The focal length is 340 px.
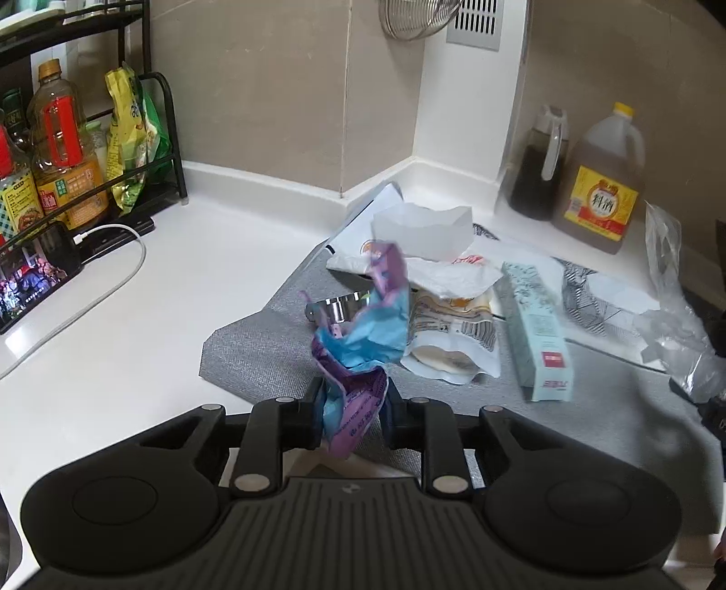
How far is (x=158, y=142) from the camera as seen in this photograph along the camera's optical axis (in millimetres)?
387

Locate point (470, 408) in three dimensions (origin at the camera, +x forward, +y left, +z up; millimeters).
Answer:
(231, -86, -78)

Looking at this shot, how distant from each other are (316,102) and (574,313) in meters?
0.37

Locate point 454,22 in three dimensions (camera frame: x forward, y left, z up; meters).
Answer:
(0.357, -0.149, 0.416)

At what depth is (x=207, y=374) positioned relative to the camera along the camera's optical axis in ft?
0.78

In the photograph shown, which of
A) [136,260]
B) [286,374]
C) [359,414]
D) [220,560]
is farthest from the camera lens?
[136,260]

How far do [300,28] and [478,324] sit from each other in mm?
348

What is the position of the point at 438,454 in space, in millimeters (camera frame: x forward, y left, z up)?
(71, -19, -35)

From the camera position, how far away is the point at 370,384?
126 mm

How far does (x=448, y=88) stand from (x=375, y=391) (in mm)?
495

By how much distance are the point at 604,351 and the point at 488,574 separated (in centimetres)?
33.9

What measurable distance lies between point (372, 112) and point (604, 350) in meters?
0.38

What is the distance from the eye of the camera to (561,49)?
1.270 feet

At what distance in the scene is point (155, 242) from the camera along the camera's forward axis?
0.40m

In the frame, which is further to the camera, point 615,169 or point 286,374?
point 615,169

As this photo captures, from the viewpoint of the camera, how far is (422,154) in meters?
0.52

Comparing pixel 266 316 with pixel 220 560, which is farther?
pixel 266 316

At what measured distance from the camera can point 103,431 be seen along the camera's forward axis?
0.645 ft

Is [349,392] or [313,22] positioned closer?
[349,392]

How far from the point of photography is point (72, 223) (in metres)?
0.33

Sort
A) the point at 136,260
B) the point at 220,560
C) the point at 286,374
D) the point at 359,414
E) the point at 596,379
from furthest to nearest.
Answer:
the point at 136,260 → the point at 596,379 → the point at 286,374 → the point at 359,414 → the point at 220,560

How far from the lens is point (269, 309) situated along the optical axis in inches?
11.79

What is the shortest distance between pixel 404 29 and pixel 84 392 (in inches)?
20.62
